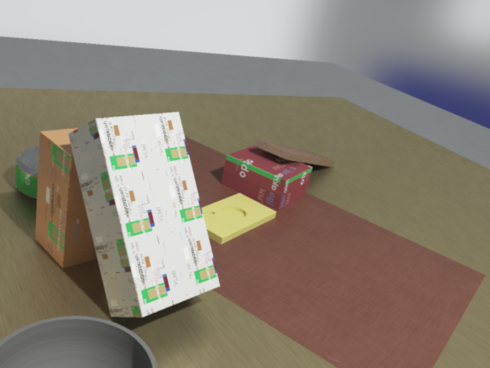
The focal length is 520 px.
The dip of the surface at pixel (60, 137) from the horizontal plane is 0 degrees.
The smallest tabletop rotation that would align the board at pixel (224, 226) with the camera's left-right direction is 53 degrees.
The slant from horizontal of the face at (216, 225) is 0 degrees.
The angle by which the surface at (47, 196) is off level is 90 degrees.
